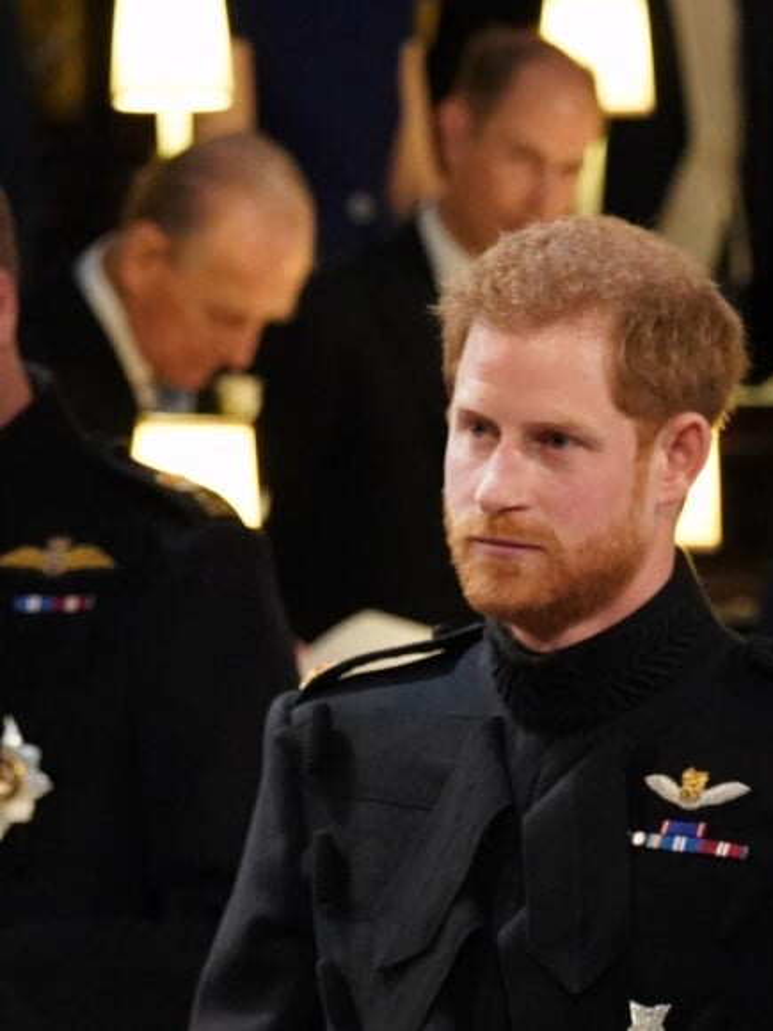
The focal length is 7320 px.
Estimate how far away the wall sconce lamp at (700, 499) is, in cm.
1390.6
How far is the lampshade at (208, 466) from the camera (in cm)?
1157.8
